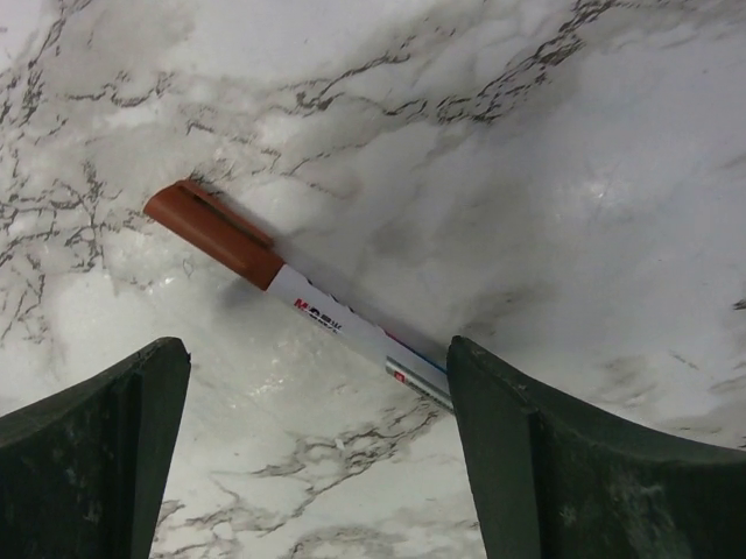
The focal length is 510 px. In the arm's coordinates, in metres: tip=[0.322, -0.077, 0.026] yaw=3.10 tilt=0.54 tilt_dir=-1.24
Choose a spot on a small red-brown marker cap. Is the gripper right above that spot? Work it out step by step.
Small red-brown marker cap: pixel (195, 216)
Where the gripper would land: (323, 332)
Offset right in the picture ≈ -0.037 m
Offset up in the picture ≈ 0.038 m
Picture right, in the arm's axes = (cos(yaw), sin(yaw)) = (cos(3.10), sin(3.10)) = (-0.999, 0.042)
Picture up, in the arm's axes = (-sin(yaw), cos(yaw)) = (-0.042, -0.999)
Move = offset right × picture right + offset up × picture up = -0.037 × (-0.999, 0.042) + 0.038 × (-0.042, -0.999) = (0.035, -0.040) m
New position = tip + move = (0.322, -0.077) + (0.035, -0.040) = (0.357, -0.117) m
Distance to move = √(0.035² + (-0.040)²) = 0.053 m
Lined up (within 0.02 m)? 0.053 ≥ 0.02, so no
